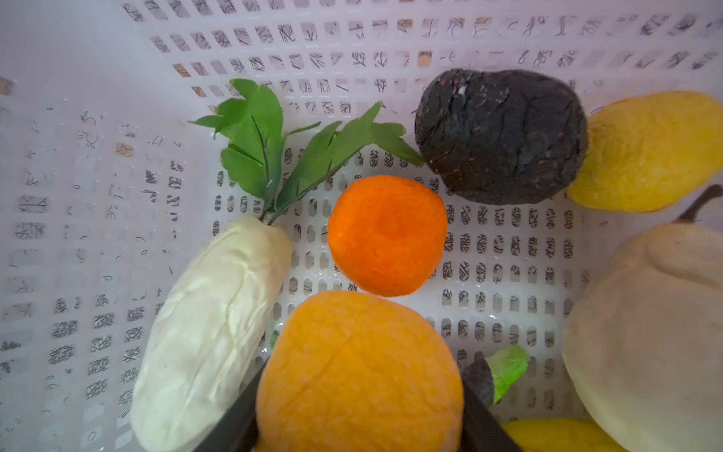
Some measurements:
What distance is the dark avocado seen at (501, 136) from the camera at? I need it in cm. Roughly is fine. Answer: 10 centimetres
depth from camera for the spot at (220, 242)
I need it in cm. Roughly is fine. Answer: 13 centimetres
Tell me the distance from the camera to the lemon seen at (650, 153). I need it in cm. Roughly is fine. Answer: 10 centimetres
